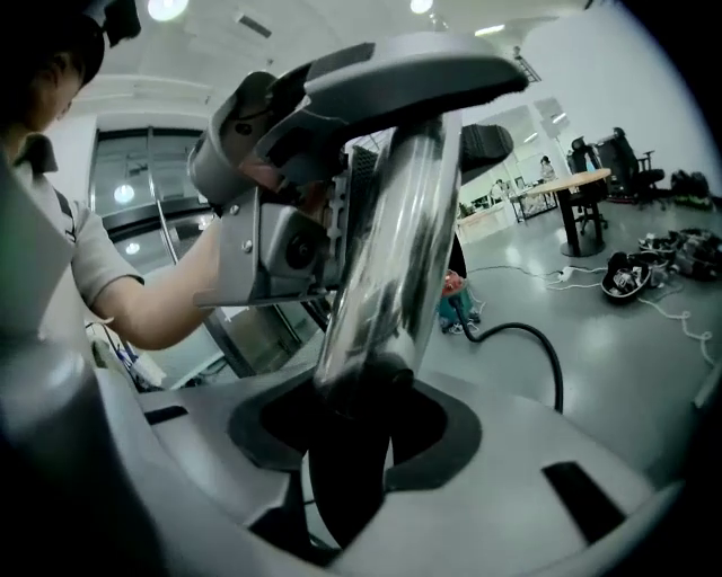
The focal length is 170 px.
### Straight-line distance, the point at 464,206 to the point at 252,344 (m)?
8.70 m.

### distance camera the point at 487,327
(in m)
1.11 m.

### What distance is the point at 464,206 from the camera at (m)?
6.49 m.

